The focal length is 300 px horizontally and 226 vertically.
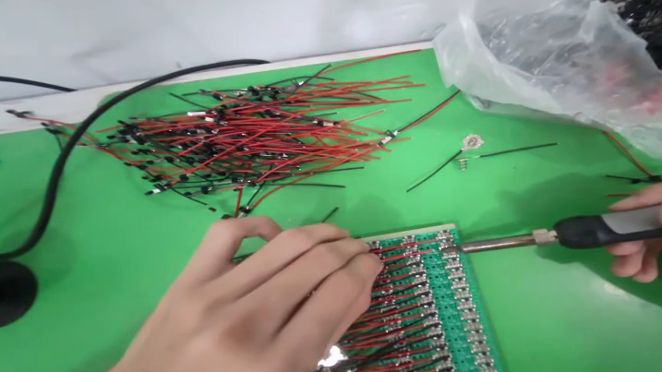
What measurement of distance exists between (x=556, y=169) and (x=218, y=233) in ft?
0.687

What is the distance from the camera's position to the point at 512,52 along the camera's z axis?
0.521 feet

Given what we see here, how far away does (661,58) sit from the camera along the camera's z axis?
0.535 ft

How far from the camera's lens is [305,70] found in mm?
236

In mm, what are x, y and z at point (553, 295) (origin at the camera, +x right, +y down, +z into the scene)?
(139, 92, 158)

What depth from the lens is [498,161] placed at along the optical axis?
0.189 meters

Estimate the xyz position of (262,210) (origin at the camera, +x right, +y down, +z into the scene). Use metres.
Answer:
(-0.045, 0.023, 0.220)

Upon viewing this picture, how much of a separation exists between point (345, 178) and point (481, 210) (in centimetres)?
9.9

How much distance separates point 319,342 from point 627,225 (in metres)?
0.154

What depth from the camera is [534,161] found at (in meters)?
0.184

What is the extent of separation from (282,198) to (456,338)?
0.163m

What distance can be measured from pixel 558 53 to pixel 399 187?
0.448 feet

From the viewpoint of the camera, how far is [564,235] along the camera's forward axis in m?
0.132

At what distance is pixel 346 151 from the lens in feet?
0.692

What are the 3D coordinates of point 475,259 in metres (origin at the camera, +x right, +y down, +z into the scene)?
(0.095, 0.064, 0.176)

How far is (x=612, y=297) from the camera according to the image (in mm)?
149

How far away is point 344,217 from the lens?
204 mm

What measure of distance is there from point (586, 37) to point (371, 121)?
13.9 cm
